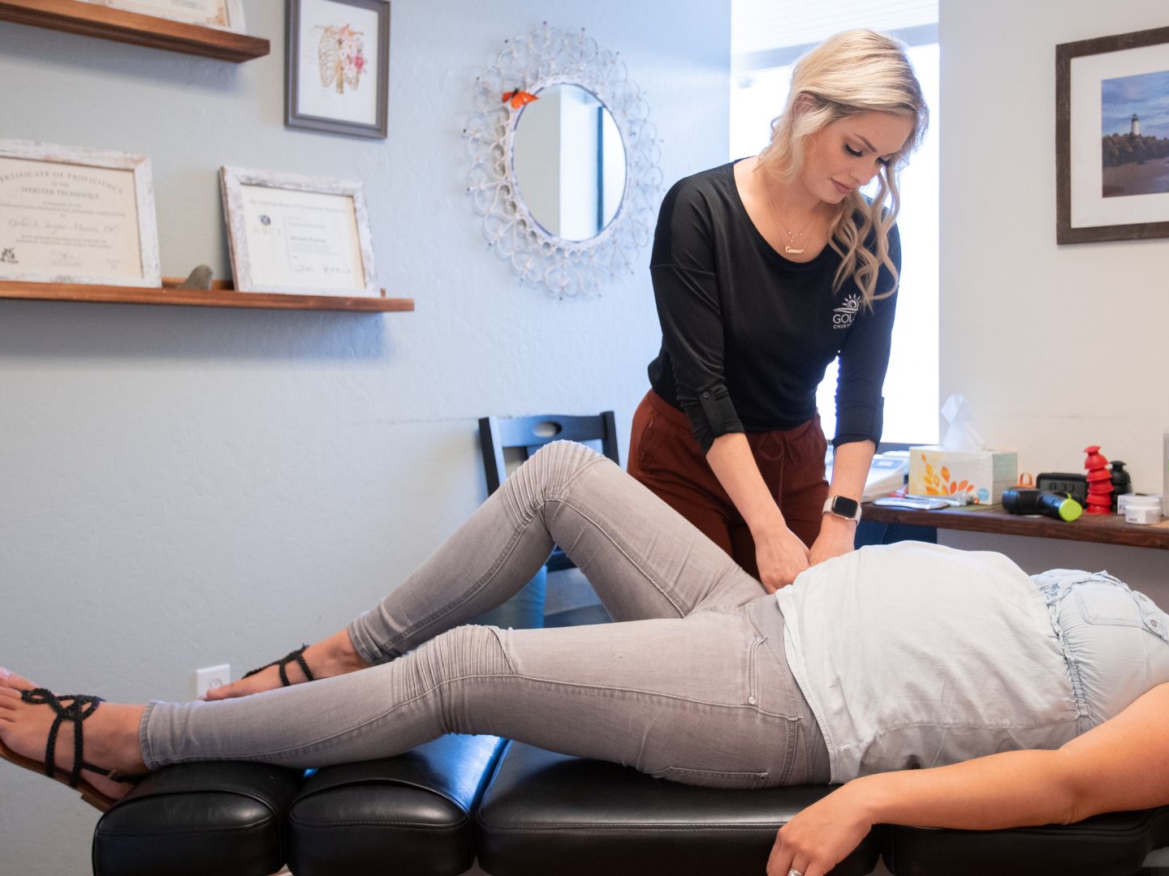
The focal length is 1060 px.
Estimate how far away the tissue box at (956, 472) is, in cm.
238.3
